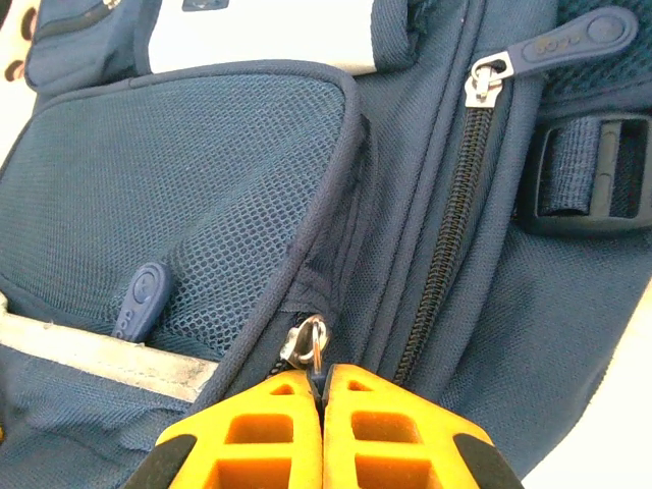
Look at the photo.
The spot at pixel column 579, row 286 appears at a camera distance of 13.0 cm.
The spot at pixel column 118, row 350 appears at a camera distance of 10.0 cm.
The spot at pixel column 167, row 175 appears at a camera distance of 12.8 cm.
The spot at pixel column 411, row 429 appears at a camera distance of 6.9 cm.
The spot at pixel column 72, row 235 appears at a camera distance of 13.6 cm.
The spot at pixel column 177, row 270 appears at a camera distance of 10.4 cm.
